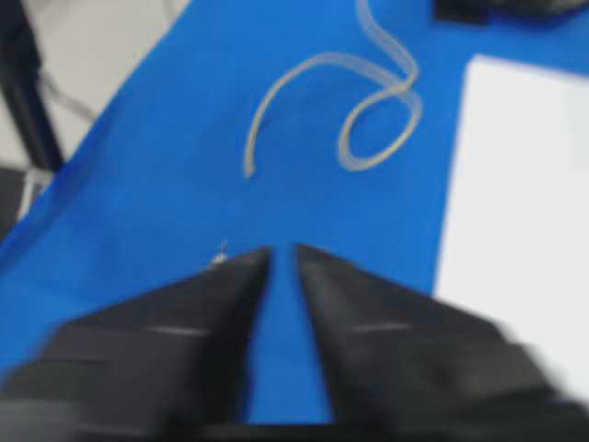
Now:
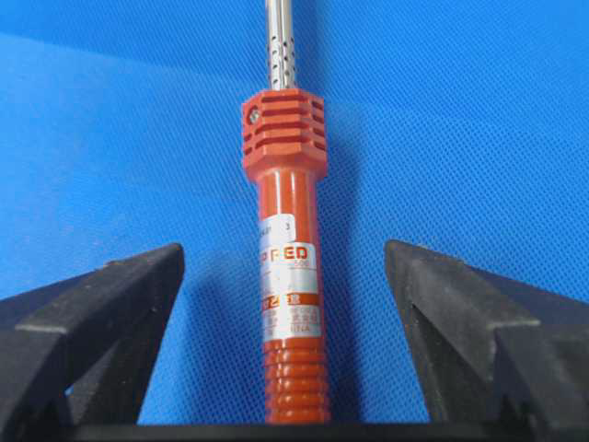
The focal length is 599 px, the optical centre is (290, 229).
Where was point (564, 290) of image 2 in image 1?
out of view
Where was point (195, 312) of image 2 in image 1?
out of view
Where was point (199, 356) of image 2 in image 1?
out of view
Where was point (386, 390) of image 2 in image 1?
out of view
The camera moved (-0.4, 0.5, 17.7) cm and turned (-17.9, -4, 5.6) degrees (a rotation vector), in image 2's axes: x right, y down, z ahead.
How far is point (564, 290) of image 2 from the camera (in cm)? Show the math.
In image 1: out of view, so can't triangulate
Depth by eye ≈ 15.8 cm
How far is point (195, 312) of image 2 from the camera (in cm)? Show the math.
In image 1: out of view, so can't triangulate
Depth by eye ≈ 16.4 cm
